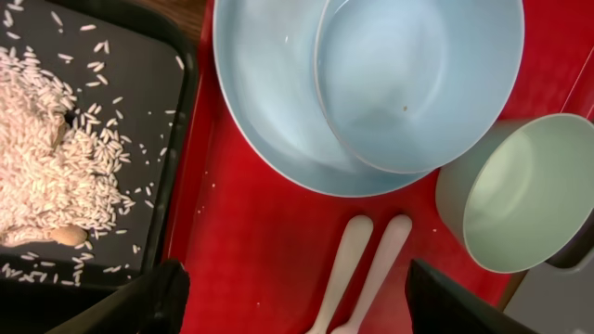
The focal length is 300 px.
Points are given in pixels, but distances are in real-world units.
Q: If I drew a straight line from pixel (124, 274) to pixel (162, 254), how long would it be? No need to be exact.
A: 31 millimeters
Q: depth from camera for pixel (162, 254)
No need to be exact.
A: 200 millimeters
Q: Figure out whether pixel (564, 249) or pixel (177, 187) is nearer the camera.
A: pixel (177, 187)
Q: Find the depth of pixel (329, 226). No need to be exact.
A: 230 millimeters
Q: Report the depth value at pixel (124, 274). No need to be exact.
A: 203 millimeters
Q: Is pixel (568, 151) more distant from the camera than 120 millimeters?
A: yes
Q: Kindly provide the distance between pixel (564, 249) and pixel (568, 151). No need to be exact.
A: 148 millimeters
